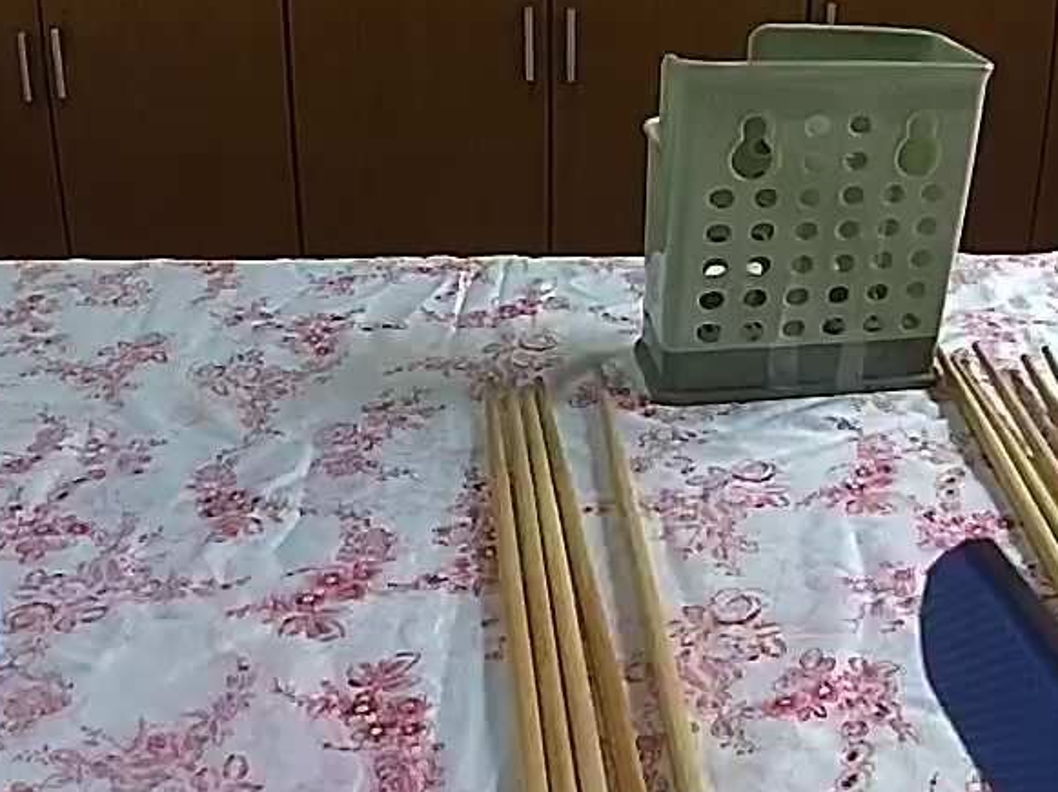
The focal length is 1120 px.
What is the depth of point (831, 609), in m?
0.325
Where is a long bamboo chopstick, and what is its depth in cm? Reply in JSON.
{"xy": [505, 519], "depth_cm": 37.2}
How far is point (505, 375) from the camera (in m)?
0.479
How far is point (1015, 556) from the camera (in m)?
0.342
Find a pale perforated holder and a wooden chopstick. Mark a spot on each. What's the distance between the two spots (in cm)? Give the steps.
Pale perforated holder: pixel (809, 166), depth: about 41.7 cm
Wooden chopstick: pixel (627, 494), depth: about 38.3 cm
Difference in the image plane: about 14.0 cm
Depth difference = 41.7 - 38.3 = 3.4 cm
Total distance = sqrt(difference in the image plane^2 + depth difference^2) = sqrt(14.0^2 + 3.4^2) = 14.4 cm
